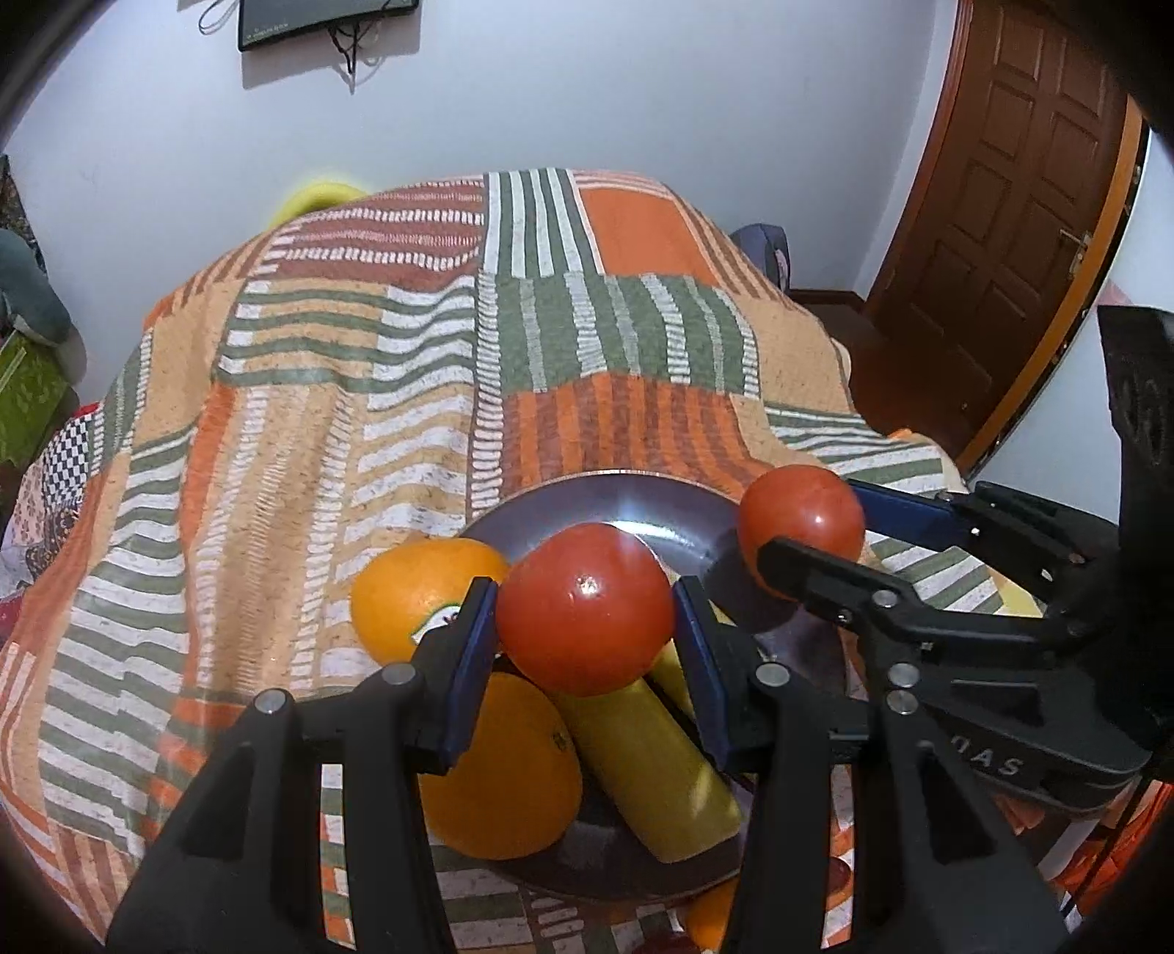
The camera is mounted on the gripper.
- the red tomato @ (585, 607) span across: 43 mm
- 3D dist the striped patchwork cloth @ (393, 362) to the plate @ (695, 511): 220 mm
